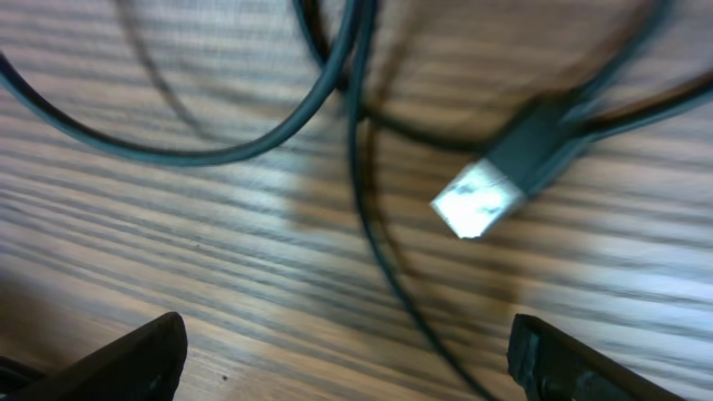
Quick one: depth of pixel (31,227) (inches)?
6.3 inches

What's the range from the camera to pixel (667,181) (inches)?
2.9 inches

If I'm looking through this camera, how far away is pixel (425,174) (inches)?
3.6 inches

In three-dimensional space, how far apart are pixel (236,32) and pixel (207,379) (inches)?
6.3 inches

